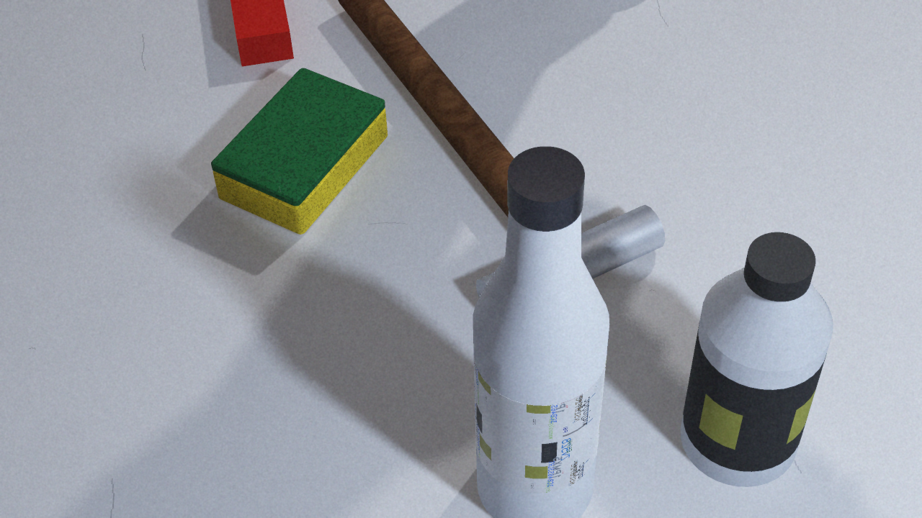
range the sponge at pixel (300, 150) to point (727, 473): 12.4 inches
range the bottle at pixel (539, 350) to point (203, 283): 11.3 inches
range point (618, 324) to point (756, 86): 8.6 inches
range point (566, 489) to point (856, 402): 7.1 inches
the sponge at pixel (300, 150) camera distance: 32.8 inches
the bottle at pixel (539, 350) or point (203, 283) in front: the bottle at pixel (539, 350)
